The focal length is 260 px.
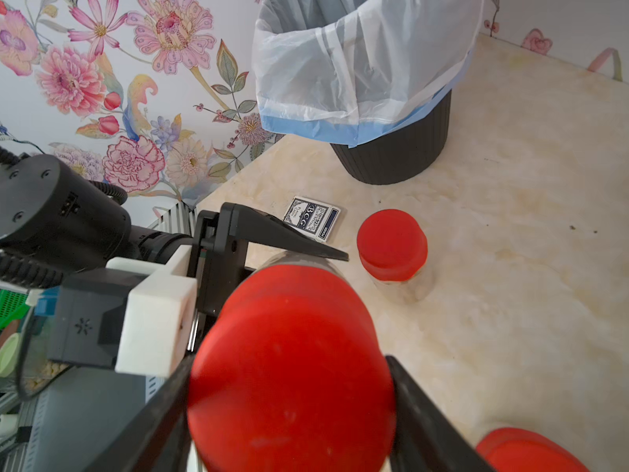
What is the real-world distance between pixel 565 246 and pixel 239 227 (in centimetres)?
37.9

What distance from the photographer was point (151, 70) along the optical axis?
1.630 ft

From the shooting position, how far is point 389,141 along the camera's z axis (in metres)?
0.37

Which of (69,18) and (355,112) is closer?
(355,112)

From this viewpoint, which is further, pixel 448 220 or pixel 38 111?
pixel 38 111

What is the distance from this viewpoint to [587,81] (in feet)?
1.35

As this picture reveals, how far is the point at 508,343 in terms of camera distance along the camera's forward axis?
32.2 centimetres

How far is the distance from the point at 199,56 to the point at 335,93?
39.9cm

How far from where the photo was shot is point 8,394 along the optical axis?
0.61 meters

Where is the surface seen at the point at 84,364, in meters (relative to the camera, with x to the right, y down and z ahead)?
(-0.083, 0.043, 0.088)

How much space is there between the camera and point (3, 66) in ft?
1.30

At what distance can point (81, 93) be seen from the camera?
0.47m

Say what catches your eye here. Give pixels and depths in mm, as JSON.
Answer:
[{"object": "card pack", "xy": [312, 216], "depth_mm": 486}]

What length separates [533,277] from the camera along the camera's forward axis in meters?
0.34

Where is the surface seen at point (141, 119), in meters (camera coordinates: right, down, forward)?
(-0.392, -0.246, 0.548)

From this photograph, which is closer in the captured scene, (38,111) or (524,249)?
(524,249)

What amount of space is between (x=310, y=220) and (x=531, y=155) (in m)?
0.33

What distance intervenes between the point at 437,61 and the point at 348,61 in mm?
89
